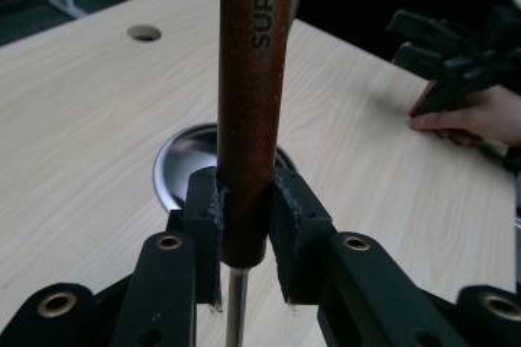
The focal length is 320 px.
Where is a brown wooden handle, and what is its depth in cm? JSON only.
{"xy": [255, 19], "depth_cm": 7.5}
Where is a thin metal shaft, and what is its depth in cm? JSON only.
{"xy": [238, 281], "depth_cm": 10.9}
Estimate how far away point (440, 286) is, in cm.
28.0
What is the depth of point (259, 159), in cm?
8.9
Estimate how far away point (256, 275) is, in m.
0.257
